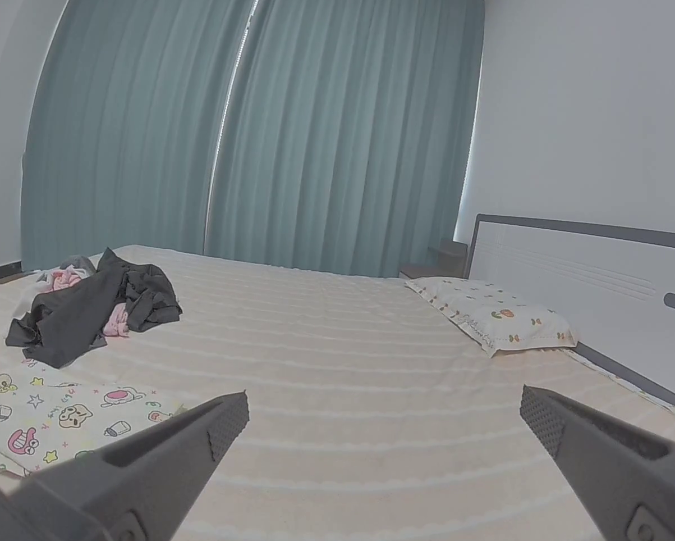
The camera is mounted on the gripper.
How far away from the viewer does the surface at [343, 322] sit? Tell me briefly. The depth is 0.92 m.
For this image, determine the depth of the surface at [170, 81]. Tell me briefly. Estimated at 1.54 m.
Range to the surface at [355, 60]? Tell me briefly. Its depth is about 1.61 m.
As seen in the photo, which lies farther from the camera: the surface at [404, 148] or the surface at [567, 55]? Tell me briefly. The surface at [404, 148] is more distant.
What's the z-distance of the surface at [367, 162] from the camera? Tell me briefly. Approximately 1.78 m.
